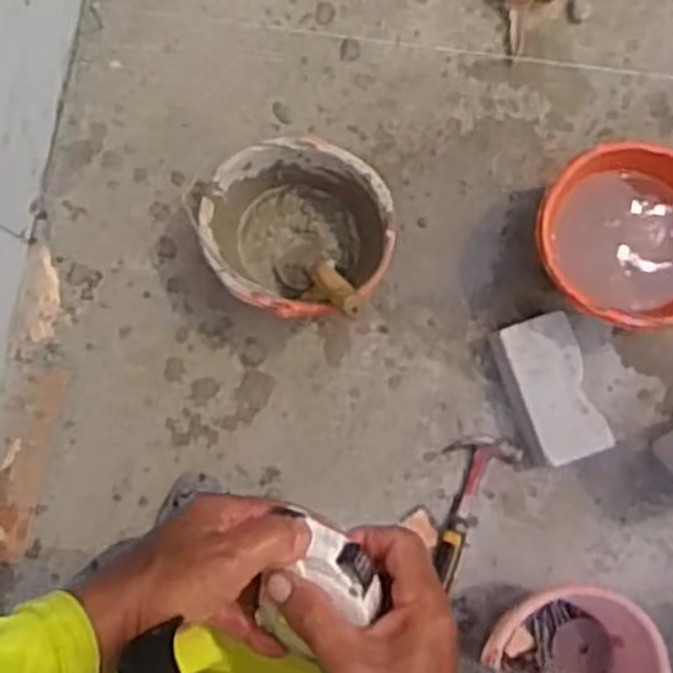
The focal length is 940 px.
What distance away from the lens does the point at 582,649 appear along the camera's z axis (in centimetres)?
133.6

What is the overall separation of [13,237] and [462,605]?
82.9cm

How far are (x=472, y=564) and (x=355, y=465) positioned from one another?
0.708 feet

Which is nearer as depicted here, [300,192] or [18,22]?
[18,22]

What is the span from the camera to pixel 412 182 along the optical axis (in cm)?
142.8

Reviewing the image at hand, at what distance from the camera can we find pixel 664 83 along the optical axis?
1.436m

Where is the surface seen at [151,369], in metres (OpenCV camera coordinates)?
(-0.283, 0.051, 1.424)

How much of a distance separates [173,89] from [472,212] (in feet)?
1.638

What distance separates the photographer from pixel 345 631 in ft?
1.558

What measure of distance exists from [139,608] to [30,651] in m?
0.054

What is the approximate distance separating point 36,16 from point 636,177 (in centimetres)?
84.9

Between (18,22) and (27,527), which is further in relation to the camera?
(27,527)

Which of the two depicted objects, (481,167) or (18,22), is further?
(481,167)

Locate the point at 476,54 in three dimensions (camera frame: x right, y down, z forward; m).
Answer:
(0.213, -0.432, 1.443)

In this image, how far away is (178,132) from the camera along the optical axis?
143.8 centimetres

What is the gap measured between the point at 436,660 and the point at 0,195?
3.185 feet

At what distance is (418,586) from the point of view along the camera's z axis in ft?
1.642

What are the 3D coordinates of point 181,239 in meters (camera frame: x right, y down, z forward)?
(-0.238, -0.149, 1.421)

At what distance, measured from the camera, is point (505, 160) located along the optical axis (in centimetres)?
143.1

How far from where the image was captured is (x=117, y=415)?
1.415 meters

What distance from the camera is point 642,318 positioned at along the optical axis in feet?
4.211
